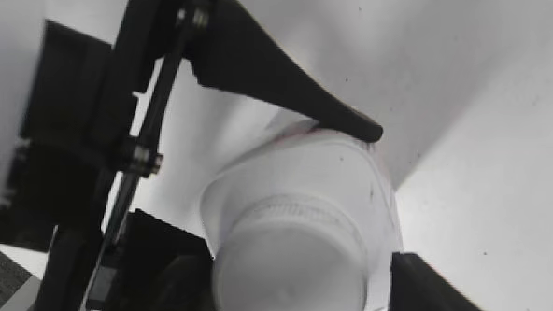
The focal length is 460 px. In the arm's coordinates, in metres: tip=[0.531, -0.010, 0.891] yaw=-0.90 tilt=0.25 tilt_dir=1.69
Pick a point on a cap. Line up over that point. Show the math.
Cap: at (290, 299)
Spot straight below the gripper: (296, 289)
Error right in the image: about 0.000 m
Error up in the image: about 0.001 m
Image right, in the arm's axes = (cos(yaw), sin(yaw)) = (cos(-0.90), sin(-0.90)) = (0.622, -0.783)
Image up, in the arm's axes = (-sin(yaw), cos(yaw)) = (0.783, 0.622)
Move = error right * image right + error up * image up = 0.000 * (0.622, -0.783) + 0.001 * (0.783, 0.622) = (0.001, 0.001) m
Goal = tip + move = (0.531, -0.010) + (0.001, 0.001) = (0.532, -0.009) m
Distance to move = sqrt(0.001^2 + 0.001^2) = 0.001 m
Lined up already (within 0.02 m)? 0.001 < 0.02, so yes
